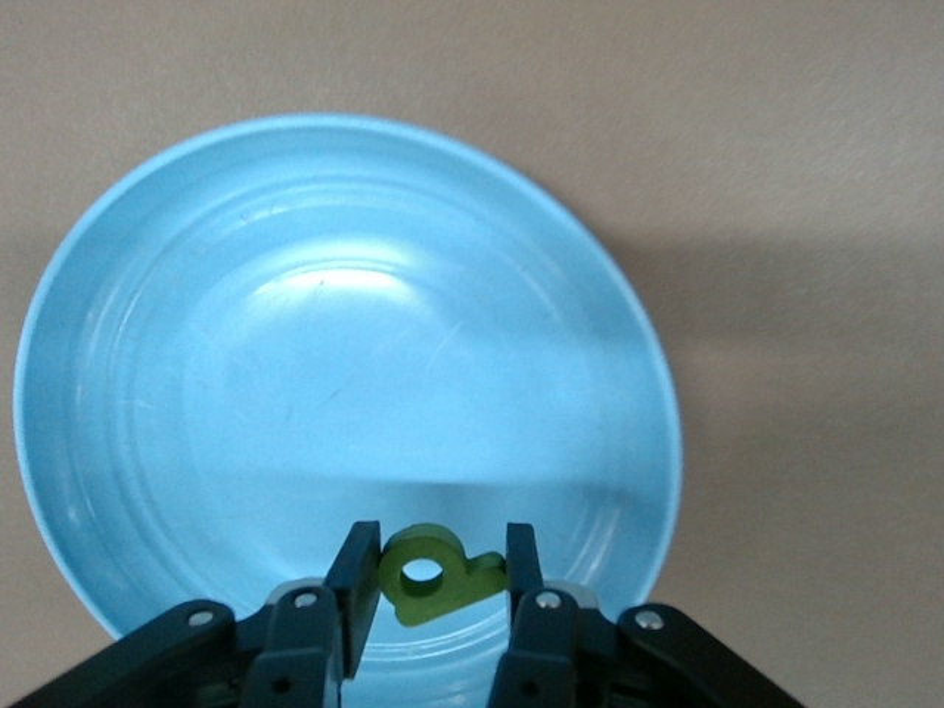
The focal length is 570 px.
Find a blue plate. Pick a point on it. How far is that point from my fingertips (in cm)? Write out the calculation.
Where the fingertips would meet: at (440, 576), depth ≈ 16.4 cm
Blue plate: at (297, 297), depth ≈ 18.0 cm
Ahead = object depth − fingertip depth = 18.0 − 16.4 = 1.6 cm
Right of the fingertips ≈ -4.6 cm
Down from the fingertips ≈ -8.2 cm
Total distance = √(ahead² + right² + down²) = √(1.6² + (-4.6)² + (-8.2)²) = 9.5 cm
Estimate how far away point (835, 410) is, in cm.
18.0
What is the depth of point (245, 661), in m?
0.106
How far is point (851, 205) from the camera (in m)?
0.166
